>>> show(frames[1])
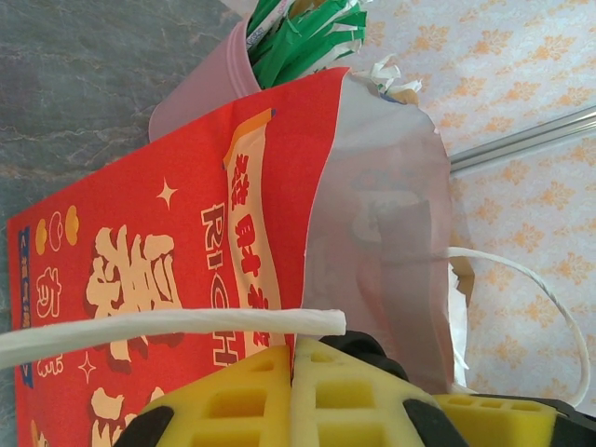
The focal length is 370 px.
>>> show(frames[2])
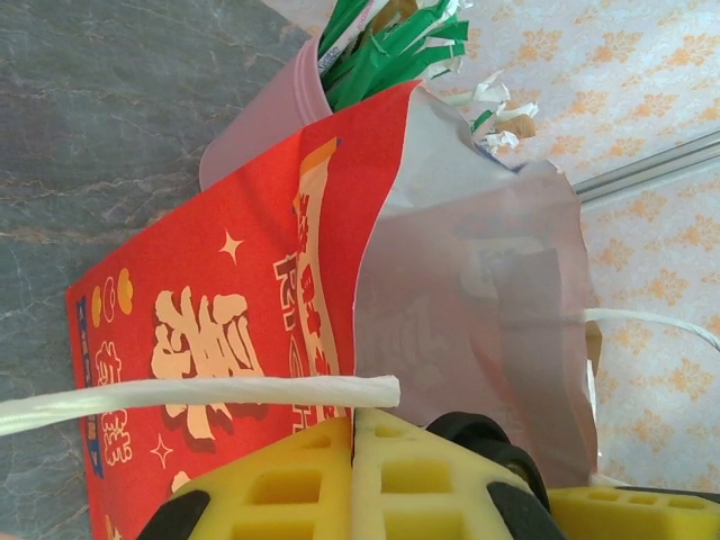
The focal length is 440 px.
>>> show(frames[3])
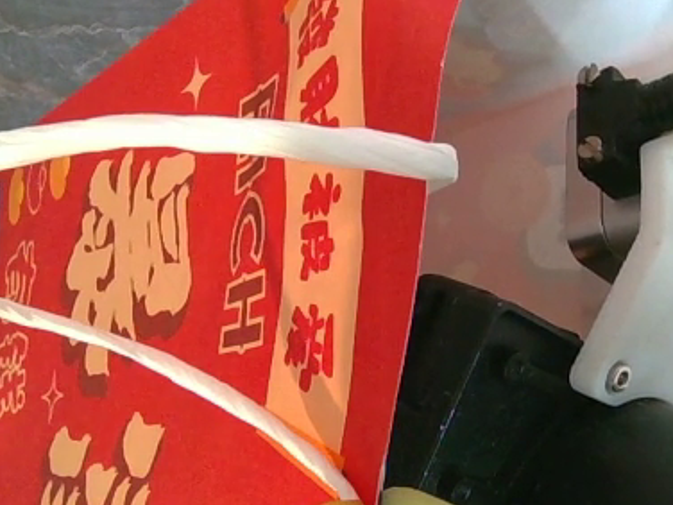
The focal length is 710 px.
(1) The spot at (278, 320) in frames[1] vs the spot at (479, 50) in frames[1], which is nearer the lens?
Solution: the spot at (278, 320) in frames[1]
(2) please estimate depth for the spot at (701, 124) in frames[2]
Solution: approx. 65.1 cm
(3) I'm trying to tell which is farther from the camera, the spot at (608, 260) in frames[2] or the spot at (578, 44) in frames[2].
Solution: the spot at (608, 260) in frames[2]
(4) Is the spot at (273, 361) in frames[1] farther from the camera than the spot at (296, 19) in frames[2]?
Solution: nope
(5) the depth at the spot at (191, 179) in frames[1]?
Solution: approx. 14.3 cm
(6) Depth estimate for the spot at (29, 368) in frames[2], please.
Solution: approx. 25.6 cm
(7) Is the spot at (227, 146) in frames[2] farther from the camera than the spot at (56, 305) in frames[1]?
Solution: yep
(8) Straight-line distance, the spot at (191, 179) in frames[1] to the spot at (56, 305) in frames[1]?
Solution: approx. 13.9 cm
